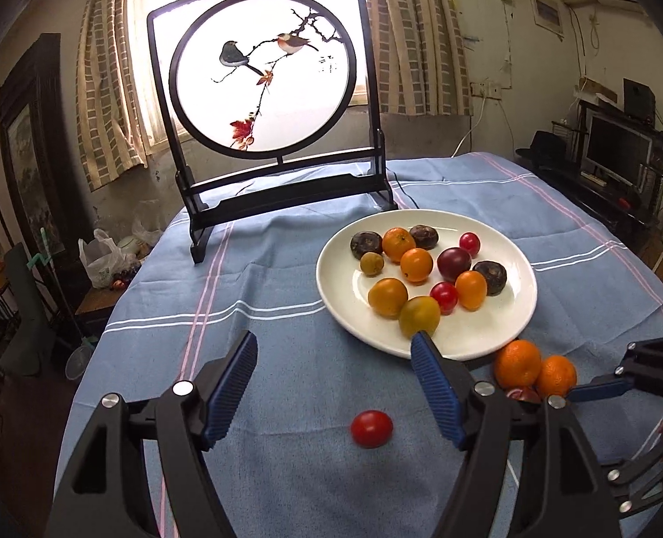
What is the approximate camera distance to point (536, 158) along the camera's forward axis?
0.931 meters

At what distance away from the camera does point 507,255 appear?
0.291 metres

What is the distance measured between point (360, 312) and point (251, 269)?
0.163 m

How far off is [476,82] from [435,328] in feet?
4.172

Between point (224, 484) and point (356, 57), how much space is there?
0.568 meters

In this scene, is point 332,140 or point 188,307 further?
point 332,140

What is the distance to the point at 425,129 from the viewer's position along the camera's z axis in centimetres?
103.3

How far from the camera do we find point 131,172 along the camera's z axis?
957 millimetres

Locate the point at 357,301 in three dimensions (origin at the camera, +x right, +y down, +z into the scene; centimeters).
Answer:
(2.8, 3.5, 28.8)

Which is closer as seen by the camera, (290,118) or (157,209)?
(290,118)

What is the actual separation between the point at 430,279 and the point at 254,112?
13.96 inches

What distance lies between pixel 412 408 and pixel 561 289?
0.840ft

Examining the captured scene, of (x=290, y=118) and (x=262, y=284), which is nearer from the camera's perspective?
(x=262, y=284)

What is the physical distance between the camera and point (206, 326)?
289 mm

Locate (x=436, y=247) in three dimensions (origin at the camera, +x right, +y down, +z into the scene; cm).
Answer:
(14.5, -3.0, 35.0)

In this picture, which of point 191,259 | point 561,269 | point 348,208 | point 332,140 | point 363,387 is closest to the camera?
point 363,387

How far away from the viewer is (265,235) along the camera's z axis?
1.414 feet

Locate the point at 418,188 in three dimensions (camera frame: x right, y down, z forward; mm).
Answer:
(182, -169, 528)

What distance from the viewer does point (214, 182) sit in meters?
0.409

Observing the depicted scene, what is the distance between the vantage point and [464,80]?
76.2cm

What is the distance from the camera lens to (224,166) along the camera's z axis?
104.7 cm

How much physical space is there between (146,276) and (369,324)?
0.366 m

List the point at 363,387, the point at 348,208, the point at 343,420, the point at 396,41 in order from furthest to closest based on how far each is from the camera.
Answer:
the point at 396,41 → the point at 348,208 → the point at 363,387 → the point at 343,420
